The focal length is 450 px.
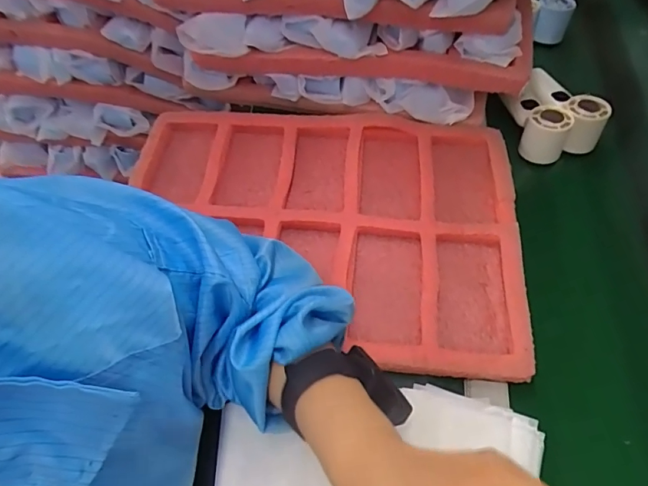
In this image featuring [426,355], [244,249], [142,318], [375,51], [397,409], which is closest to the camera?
[142,318]

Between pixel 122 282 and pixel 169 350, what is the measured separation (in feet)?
0.158

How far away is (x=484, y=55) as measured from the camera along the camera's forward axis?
0.557 meters

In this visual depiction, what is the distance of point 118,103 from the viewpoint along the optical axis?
0.720 m

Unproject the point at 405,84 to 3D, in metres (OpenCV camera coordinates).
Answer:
(0.106, -0.205, 0.579)

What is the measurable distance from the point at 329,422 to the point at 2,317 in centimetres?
18.9

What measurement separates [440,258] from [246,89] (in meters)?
0.358

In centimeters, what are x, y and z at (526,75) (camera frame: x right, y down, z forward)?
(25.3, -21.0, 56.0)

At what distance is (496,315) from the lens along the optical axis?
47.9cm

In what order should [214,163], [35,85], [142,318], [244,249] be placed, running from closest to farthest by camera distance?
[142,318] < [244,249] < [214,163] < [35,85]

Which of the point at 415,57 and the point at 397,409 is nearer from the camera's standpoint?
the point at 397,409

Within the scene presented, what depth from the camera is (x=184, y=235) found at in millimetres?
331

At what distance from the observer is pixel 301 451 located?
0.409 meters

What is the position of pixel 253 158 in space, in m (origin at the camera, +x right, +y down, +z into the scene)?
(-0.095, -0.114, 0.601)

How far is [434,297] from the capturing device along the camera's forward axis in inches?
18.84

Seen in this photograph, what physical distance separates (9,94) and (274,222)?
0.509 m

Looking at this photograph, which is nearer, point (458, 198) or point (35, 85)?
point (458, 198)

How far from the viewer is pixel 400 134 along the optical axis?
59.8 centimetres

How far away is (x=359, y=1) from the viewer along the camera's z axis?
0.477 m

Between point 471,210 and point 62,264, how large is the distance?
17.03 inches

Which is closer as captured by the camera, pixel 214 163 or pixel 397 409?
pixel 397 409

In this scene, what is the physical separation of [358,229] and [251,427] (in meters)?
0.241

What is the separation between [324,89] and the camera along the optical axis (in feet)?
1.993
